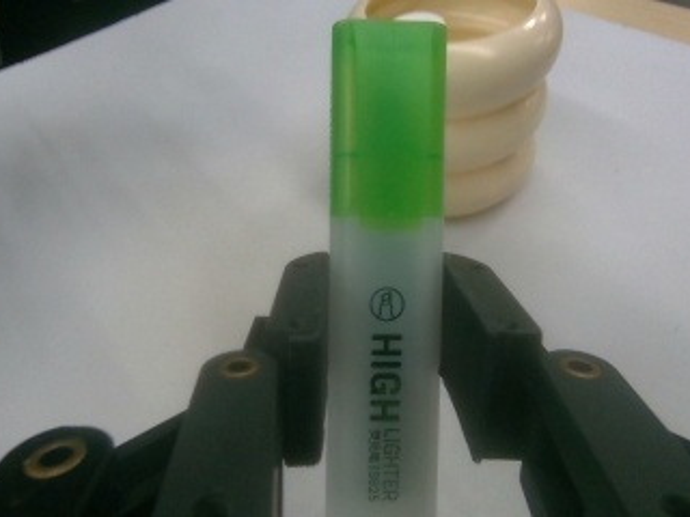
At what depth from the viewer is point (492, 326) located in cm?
7.3

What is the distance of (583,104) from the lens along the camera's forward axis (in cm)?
31.2

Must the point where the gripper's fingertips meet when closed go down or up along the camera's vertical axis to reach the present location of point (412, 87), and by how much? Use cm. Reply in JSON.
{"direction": "up", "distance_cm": 3.8}

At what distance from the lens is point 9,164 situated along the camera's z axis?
1.132ft

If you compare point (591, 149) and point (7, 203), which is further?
point (7, 203)

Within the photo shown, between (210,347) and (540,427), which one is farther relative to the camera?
(210,347)

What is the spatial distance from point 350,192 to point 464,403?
0.137 ft

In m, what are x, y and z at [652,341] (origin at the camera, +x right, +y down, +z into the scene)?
(0.135, 0.037, 0.205)

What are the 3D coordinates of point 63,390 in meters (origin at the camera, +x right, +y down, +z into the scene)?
(-0.136, 0.064, 0.223)

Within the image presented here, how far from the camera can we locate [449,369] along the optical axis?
8.7cm

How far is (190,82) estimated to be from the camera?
38.9 cm

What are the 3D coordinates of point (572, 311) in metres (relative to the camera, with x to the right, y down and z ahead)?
(0.106, 0.025, 0.218)

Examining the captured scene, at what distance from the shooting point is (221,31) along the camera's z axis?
0.443 metres

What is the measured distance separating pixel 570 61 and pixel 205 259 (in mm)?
298

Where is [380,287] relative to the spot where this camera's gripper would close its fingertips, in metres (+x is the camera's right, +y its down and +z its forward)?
(-0.002, -0.004, -0.031)

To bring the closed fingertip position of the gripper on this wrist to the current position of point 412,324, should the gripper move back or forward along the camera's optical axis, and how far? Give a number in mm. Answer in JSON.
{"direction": "back", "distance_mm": 29}

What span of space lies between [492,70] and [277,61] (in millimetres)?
251

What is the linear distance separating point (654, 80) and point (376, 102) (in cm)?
33.0

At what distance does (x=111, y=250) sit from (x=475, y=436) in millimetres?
260

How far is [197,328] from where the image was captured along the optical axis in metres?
0.237

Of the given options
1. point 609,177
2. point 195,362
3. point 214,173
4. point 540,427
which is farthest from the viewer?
point 214,173

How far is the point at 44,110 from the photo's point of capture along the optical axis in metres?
0.387

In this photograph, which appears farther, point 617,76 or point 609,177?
point 617,76

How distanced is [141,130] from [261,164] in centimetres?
11.4

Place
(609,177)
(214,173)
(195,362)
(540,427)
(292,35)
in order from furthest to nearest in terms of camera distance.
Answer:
1. (292,35)
2. (214,173)
3. (609,177)
4. (195,362)
5. (540,427)

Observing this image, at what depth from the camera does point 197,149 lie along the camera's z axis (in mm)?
330

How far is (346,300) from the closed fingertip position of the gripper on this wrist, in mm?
31
